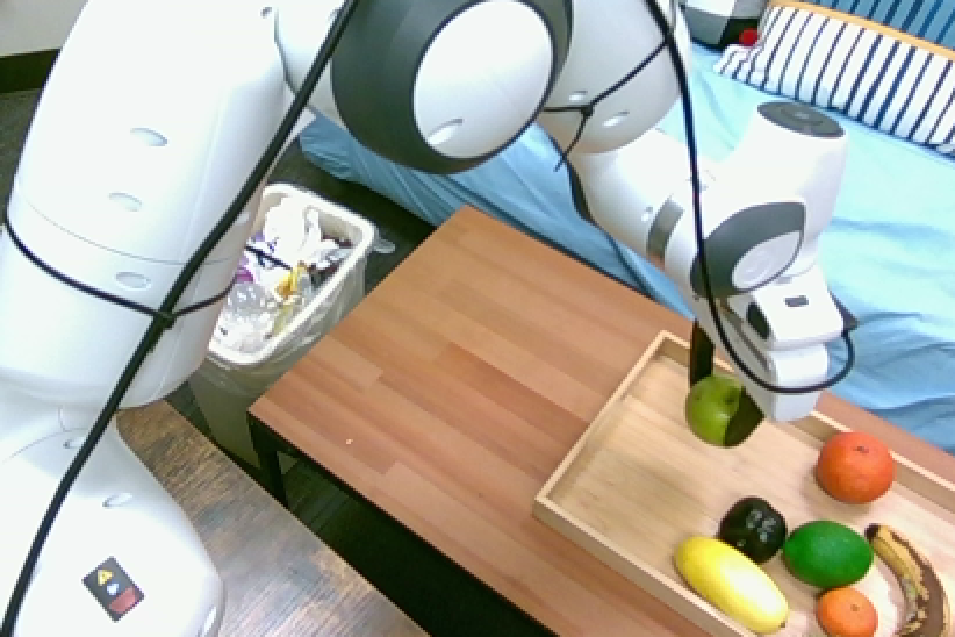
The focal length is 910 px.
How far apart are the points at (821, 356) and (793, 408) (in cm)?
5.1
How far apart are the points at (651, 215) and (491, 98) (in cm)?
37.0
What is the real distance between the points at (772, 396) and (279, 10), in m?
0.568
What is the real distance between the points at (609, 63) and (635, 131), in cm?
6.1
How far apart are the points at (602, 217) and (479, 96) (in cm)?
40.7
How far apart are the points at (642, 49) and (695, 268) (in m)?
0.245
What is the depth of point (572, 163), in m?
0.725
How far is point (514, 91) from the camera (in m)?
0.385
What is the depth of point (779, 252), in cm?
69.3
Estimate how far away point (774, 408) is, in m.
0.773
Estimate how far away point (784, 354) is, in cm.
75.4
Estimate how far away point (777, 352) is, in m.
0.754
